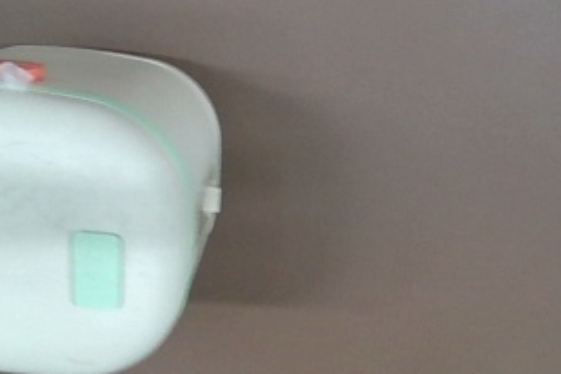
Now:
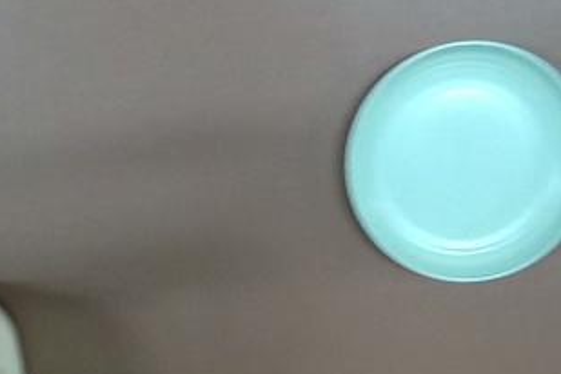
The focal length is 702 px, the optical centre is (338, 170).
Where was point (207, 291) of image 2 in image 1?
[449, 124]
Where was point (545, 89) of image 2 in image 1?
out of view
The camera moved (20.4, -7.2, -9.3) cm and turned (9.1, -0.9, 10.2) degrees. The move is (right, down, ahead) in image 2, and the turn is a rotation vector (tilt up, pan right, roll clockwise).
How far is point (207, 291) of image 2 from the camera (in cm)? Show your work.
Match in image 1: (449, 124)
Lens distortion: small
Without the rotation = (449, 124) rotated by (-9.1, 0.9, -10.2) degrees = (460, 215)
Parallax in x = 460 - 207 = 253 px
Pixels from centre = 460 - 338 = 122 px
Depth = (focal length × move right - pixels from centre × move ahead) / parallax = (702 × 20.4 - 122 × (-9.3)) / 253 = (14320.8 - (-1134.6)) / 253 = 15455.4 / 253 = 61.1 cm
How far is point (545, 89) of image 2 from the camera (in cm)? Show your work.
Match in image 1: out of view, so can't triangulate
Estimated depth ≈ 56.7 cm
